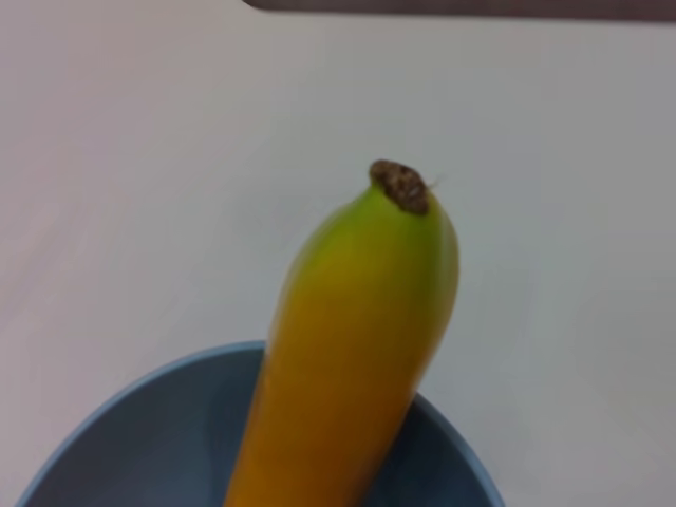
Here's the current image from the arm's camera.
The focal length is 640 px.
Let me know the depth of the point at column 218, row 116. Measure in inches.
Maybe 17.3 in.
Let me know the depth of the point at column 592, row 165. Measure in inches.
Maybe 13.9 in.
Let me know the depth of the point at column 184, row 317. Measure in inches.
Maybe 13.4 in.
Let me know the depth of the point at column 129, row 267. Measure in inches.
Maybe 14.5 in.
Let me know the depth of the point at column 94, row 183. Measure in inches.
Maybe 16.5 in.
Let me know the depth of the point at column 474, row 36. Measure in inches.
Maybe 17.3 in.
